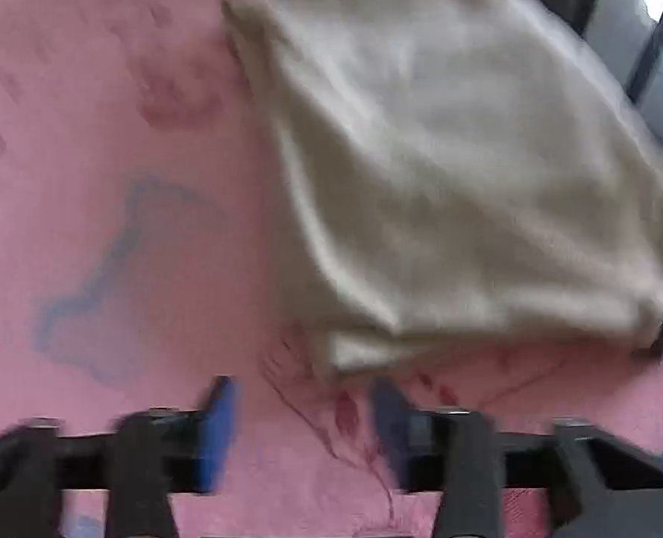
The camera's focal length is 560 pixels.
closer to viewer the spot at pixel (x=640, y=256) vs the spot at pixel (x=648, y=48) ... the spot at pixel (x=640, y=256)
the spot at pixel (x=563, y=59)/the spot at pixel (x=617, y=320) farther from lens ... the spot at pixel (x=563, y=59)
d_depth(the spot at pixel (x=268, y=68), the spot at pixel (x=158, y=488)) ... 8.8 inches
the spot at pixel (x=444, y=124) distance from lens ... 11.2 inches
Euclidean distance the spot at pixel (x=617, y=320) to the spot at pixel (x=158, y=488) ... 8.5 inches
